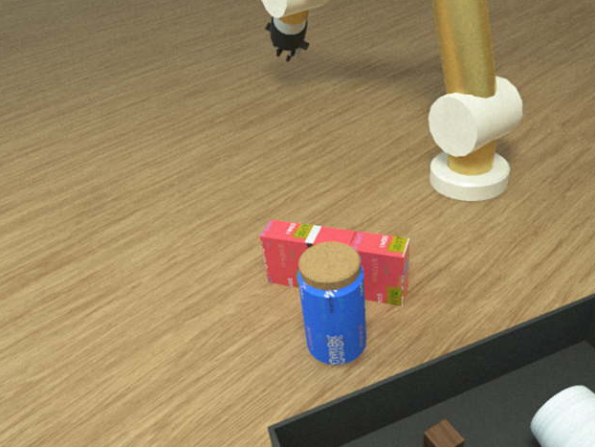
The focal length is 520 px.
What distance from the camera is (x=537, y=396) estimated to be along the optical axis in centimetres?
54.6

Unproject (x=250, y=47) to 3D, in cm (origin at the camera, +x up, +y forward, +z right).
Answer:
(53.9, 160.0, -14.5)

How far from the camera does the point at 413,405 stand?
53.5 centimetres

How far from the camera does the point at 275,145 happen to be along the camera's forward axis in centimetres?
106.4

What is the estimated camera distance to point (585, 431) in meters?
0.428

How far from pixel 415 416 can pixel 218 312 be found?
289 millimetres

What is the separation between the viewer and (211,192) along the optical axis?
37.16 inches

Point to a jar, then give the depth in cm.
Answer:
[333, 301], 54.2 cm

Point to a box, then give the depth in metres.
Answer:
(372, 249), 0.640 metres

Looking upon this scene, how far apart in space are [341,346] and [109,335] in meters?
0.312

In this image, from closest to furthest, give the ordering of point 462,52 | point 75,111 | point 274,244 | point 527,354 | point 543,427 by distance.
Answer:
point 543,427 → point 527,354 → point 274,244 → point 462,52 → point 75,111

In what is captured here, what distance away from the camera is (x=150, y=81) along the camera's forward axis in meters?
1.444

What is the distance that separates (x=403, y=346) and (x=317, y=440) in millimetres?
170

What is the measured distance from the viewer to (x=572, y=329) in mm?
573

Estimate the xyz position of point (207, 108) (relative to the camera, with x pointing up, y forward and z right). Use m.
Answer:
(0.276, 1.254, -0.217)

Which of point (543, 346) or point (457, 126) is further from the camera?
point (457, 126)

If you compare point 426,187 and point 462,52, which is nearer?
point 462,52

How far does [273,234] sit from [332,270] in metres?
0.162

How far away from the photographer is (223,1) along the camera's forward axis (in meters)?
2.116
